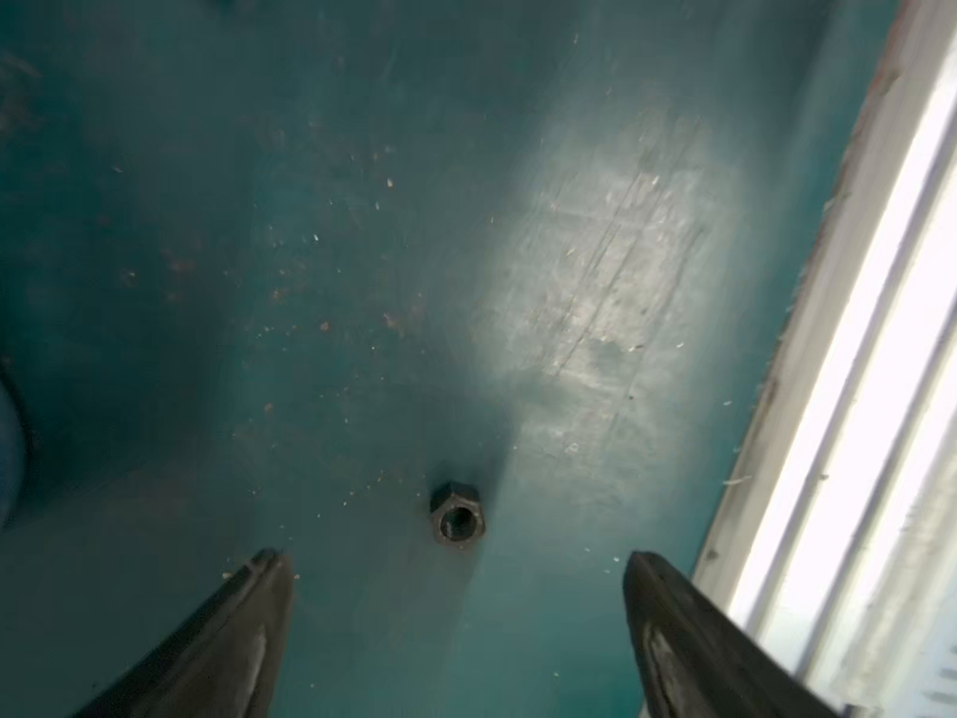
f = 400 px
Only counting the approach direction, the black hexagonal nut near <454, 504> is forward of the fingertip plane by 1.4 in.
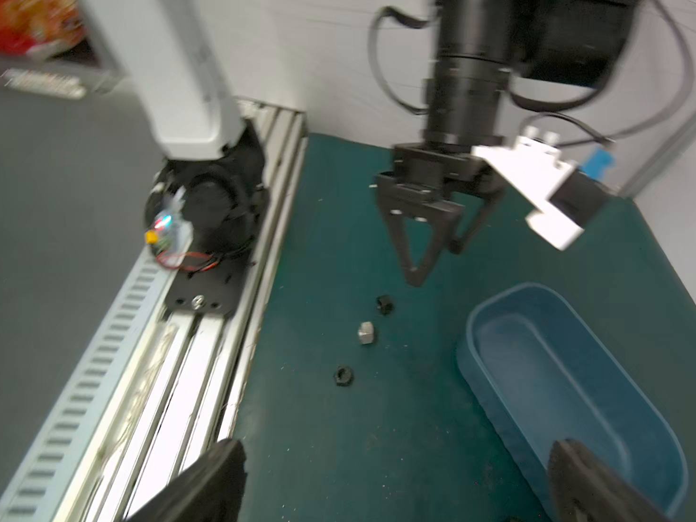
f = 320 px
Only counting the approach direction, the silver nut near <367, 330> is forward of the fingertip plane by 10.5 in.
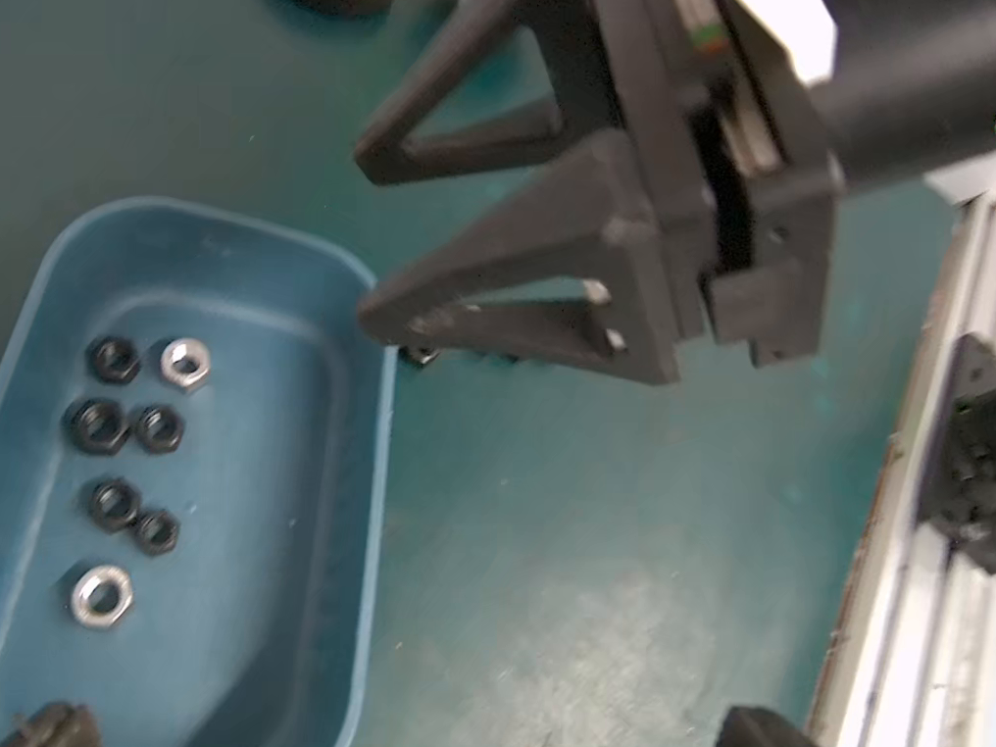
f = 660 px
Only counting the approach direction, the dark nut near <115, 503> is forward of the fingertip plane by 7.5 in.
